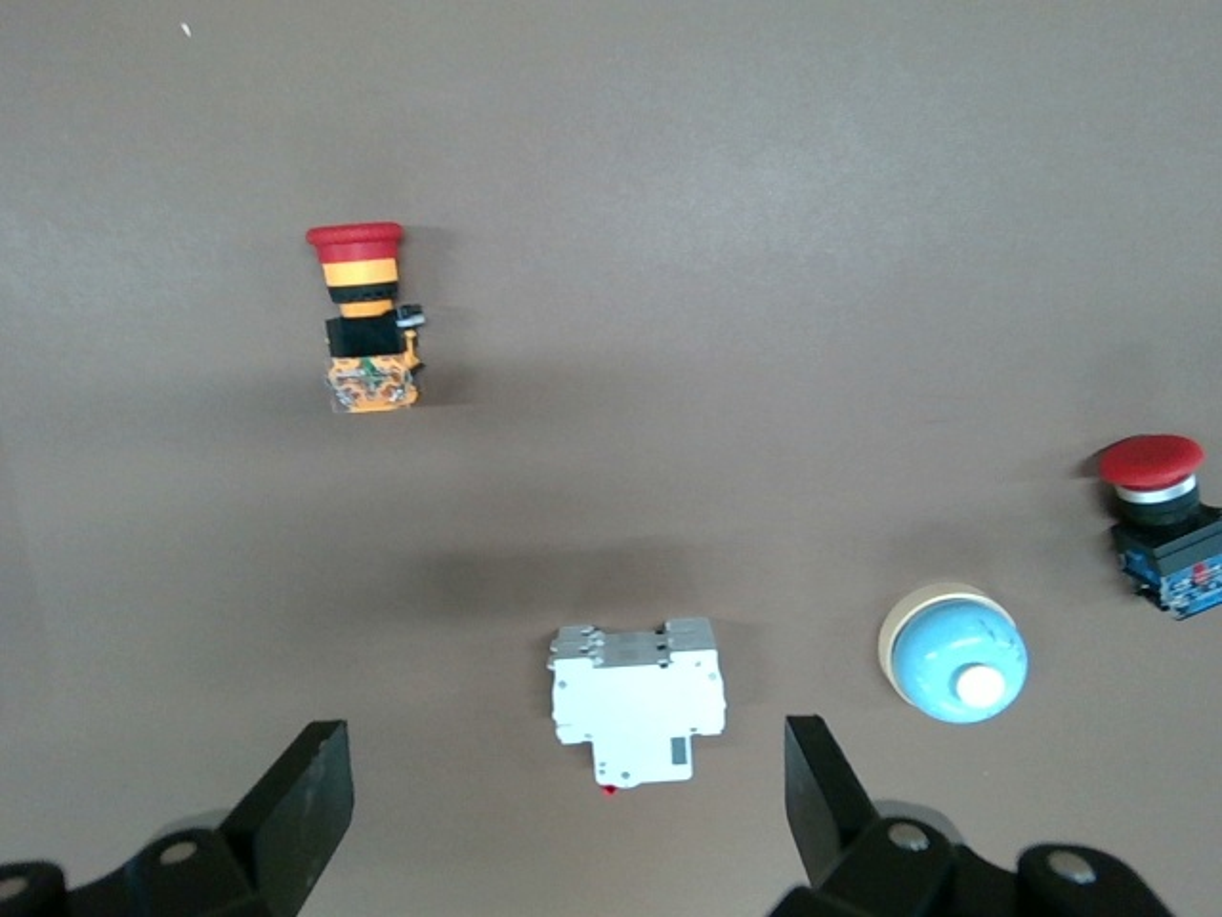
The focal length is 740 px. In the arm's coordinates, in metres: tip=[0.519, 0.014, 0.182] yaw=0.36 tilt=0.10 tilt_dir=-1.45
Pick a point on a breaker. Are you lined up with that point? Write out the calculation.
Breaker: at (636, 698)
Going straight down, the gripper lands at: (597, 504)
Error right in the image ≈ 0.018 m
Error up in the image ≈ -0.082 m
Image right, in the arm's axes = (cos(yaw), sin(yaw)) = (cos(0.36), sin(0.36)) = (0.936, 0.352)
Image up, in the arm's axes = (-sin(yaw), cos(yaw)) = (-0.352, 0.936)
Move = error right × image right + error up × image up = 0.018 × (0.936, 0.352) + (-0.082) × (-0.352, 0.936) = (0.046, -0.070) m
Goal = tip + move = (0.519, 0.014) + (0.046, -0.070) = (0.565, -0.056) m
Length of the move = √(0.046² + (-0.070)²) = 0.084 m
Lined up (within 0.02 m)? 0.084 ≥ 0.02, so no
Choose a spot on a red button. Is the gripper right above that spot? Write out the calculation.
Red button: at (1163, 526)
Going straight down, the gripper lands at: (597, 504)
Error right in the image ≈ 0.256 m
Error up in the image ≈ -0.007 m
Image right, in the arm's axes = (cos(yaw), sin(yaw)) = (cos(0.36), sin(0.36)) = (0.936, 0.352)
Image up, in the arm's axes = (-sin(yaw), cos(yaw)) = (-0.352, 0.936)
Move = error right × image right + error up × image up = 0.256 × (0.936, 0.352) + (-0.007) × (-0.352, 0.936) = (0.242, 0.084) m
Goal = tip + move = (0.519, 0.014) + (0.242, 0.084) = (0.761, 0.098) m
Length of the move = √(0.242² + 0.084²) = 0.256 m
Lined up (within 0.02 m)? 0.256 ≥ 0.02, so no
